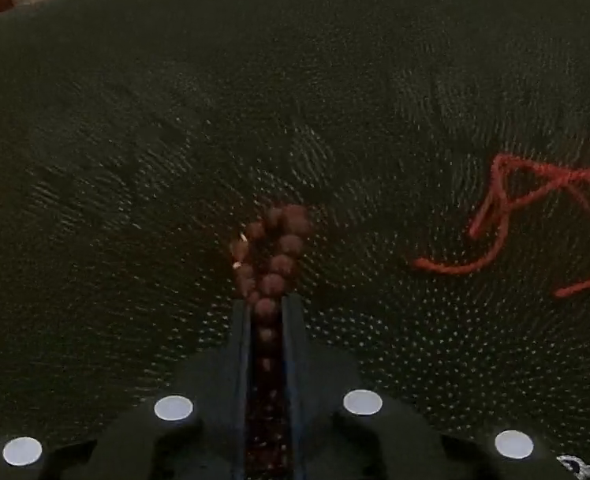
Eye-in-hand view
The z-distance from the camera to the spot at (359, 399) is 8cm.
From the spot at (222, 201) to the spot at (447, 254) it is 8cm.
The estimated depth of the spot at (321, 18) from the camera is 22cm.
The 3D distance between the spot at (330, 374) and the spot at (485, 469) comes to 4cm.
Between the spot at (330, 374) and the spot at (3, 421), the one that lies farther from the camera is the spot at (3, 421).
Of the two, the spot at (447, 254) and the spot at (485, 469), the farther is the spot at (447, 254).
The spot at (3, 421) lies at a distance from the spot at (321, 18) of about 22cm.
